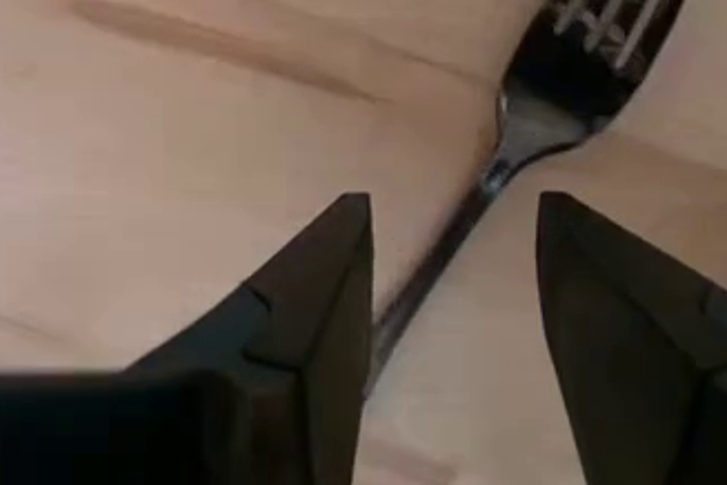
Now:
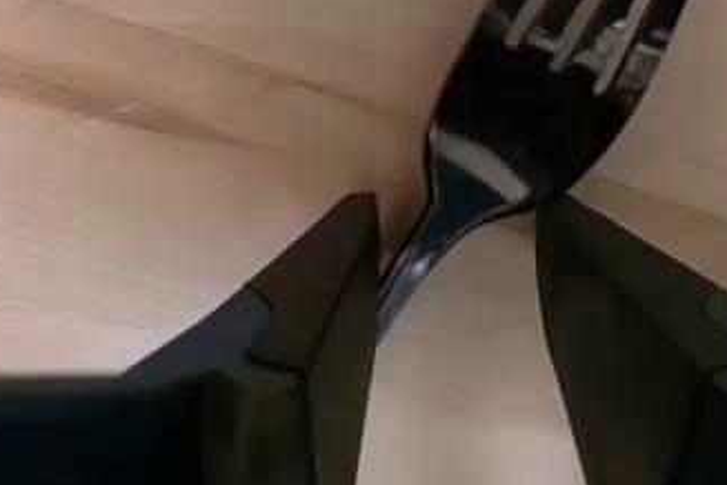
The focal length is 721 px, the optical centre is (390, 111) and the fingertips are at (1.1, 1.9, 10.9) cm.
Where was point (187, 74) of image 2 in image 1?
[343, 50]
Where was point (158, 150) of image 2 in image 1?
[321, 102]
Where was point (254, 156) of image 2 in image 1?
[382, 108]
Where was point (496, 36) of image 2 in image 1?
[551, 29]
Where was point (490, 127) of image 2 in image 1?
[544, 89]
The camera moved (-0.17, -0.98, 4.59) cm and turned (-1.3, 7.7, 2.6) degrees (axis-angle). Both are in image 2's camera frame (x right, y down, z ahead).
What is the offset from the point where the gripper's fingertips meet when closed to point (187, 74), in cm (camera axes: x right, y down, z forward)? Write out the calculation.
Same point in image 1: (343, 50)
Lens distortion: small
Corrected for the turn = (343, 50) rotated by (1.3, -7.7, -2.6) degrees = (241, 37)
Parallax in x = 241 - 187 = 54 px
Pixels from centre = 241 - 390 = -149 px
Depth = (focal length × move right - pixels from centre × move ahead) / parallax = (721 × (-0.17) - (-149) × 4.59) / 54 = (-122.57 - (-683.91)) / 54 = 561.34 / 54 = 10.4 cm
Right of the camera = (x - centre x) × depth / focal length = (187 - 390) × 10.4 / 721 = -2.9 cm
Down from the camera = (y - centre y) × depth / focal length = (74 - 111) × 10.4 / 721 = -0.5 cm
From the fingertips = (right, down, depth) - fingertips = (-2.9, -0.5, 10.4) - (1.1, 1.9, 10.9) = (-4.0, -2.4, -0.5) cm
Between the fingers? no
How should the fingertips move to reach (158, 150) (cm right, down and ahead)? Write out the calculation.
Same point in image 1: (321, 102)
Lens distortion: small
Corrected for the turn = (321, 102) rotated by (1.3, -7.7, -2.6) degrees = (221, 91)
Parallax in x = 221 - 158 = 63 px
Pixels from centre = 221 - 390 = -169 px
Depth = (focal length × move right - pixels from centre × move ahead) / parallax = (721 × (-0.17) - (-169) × 4.59) / 63 = (-122.57 - (-775.71)) / 63 = 653.14 / 63 = 10.4 cm
Right of the camera = (x - centre x) × depth / focal length = (158 - 390) × 10.4 / 721 = -3.3 cm
Down from the camera = (y - centre y) × depth / focal length = (150 - 111) × 10.4 / 721 = 0.6 cm
From the fingertips = (right, down, depth) - fingertips = (-3.3, 0.6, 10.4) - (1.1, 1.9, 10.9) = (-4.4, -1.3, -0.5) cm
Between the fingers? maybe
